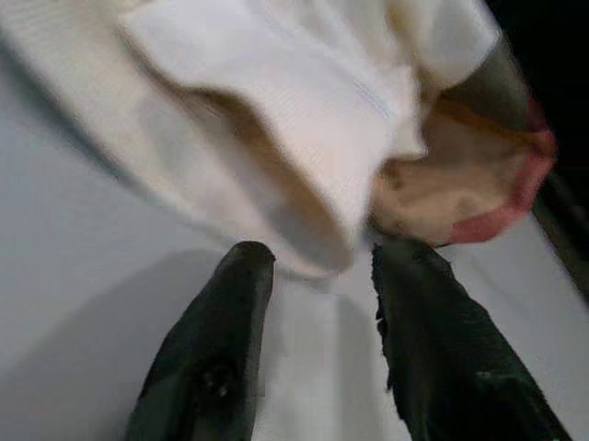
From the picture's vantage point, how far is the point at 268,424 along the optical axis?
95 mm

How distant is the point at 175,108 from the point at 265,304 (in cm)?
6.7

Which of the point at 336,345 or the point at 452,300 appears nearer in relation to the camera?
the point at 452,300

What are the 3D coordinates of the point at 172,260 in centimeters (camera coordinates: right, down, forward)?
(-3.4, 1.3, 10.3)

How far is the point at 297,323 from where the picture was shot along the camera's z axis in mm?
118

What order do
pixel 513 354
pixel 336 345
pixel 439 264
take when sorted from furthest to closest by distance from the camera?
1. pixel 336 345
2. pixel 439 264
3. pixel 513 354

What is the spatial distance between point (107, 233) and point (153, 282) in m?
0.018

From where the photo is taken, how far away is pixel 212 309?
0.070 m

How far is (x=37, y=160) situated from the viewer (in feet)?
0.308

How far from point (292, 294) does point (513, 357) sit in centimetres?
7.1

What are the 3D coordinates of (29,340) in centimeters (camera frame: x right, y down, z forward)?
(-5.6, 2.7, 7.7)

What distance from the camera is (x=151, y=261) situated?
9.9 cm

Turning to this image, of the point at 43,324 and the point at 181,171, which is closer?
the point at 43,324

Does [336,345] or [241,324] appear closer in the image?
[241,324]

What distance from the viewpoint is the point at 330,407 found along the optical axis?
11.0 centimetres

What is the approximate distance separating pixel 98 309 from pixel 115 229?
0.072 ft

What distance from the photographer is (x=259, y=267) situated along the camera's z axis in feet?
0.311

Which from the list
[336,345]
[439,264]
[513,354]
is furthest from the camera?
[336,345]

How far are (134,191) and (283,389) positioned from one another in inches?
2.79

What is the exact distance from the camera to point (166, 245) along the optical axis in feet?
0.342

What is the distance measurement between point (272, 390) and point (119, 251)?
57mm

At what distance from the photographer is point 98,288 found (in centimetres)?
9.0

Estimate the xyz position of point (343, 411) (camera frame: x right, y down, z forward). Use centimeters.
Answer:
(1.6, 6.0, 11.2)
